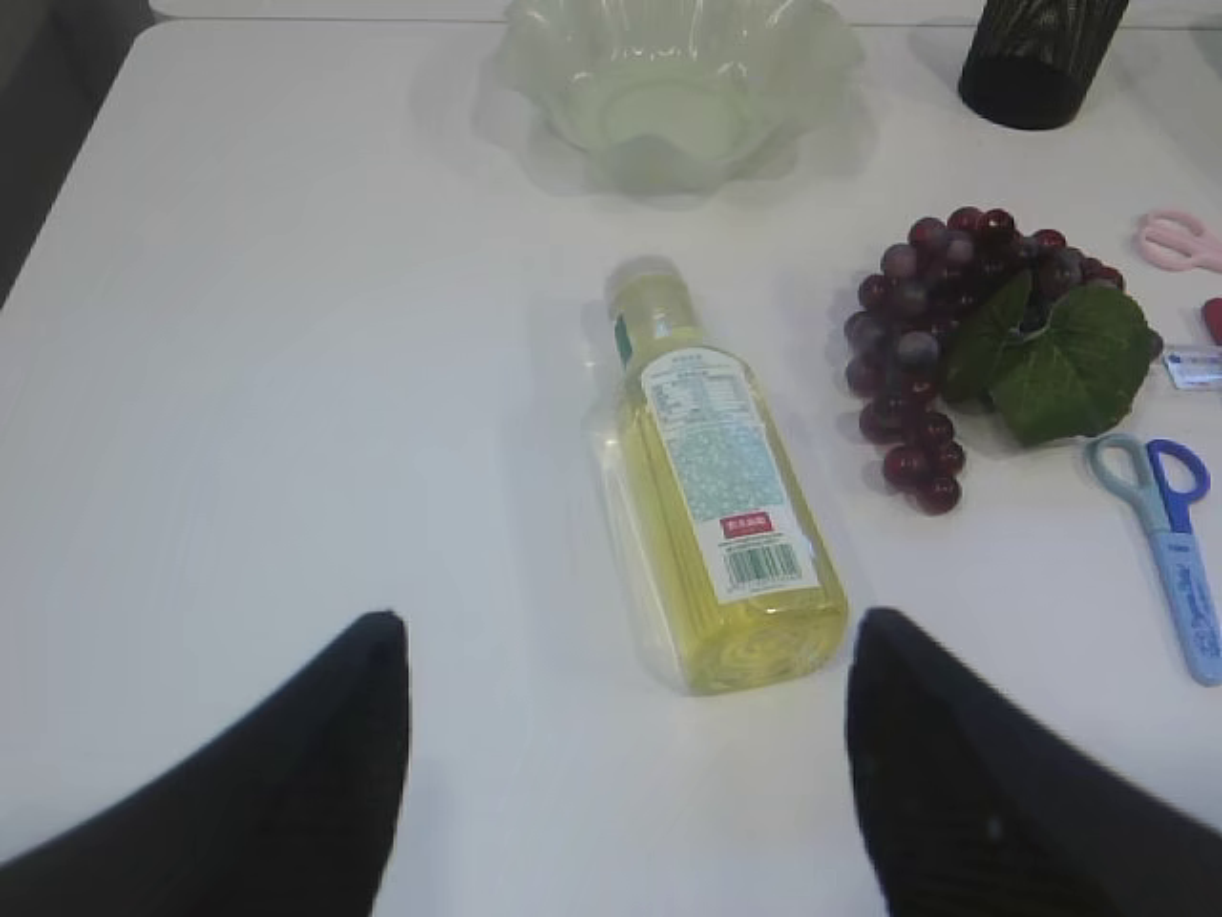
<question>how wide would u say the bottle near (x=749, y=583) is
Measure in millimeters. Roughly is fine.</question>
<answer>65</answer>
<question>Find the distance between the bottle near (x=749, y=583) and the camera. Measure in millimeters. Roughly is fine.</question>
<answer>326</answer>
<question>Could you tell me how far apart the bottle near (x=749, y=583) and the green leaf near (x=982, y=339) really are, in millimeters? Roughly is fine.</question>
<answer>190</answer>
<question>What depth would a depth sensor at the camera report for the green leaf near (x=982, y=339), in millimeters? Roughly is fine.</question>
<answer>435</answer>
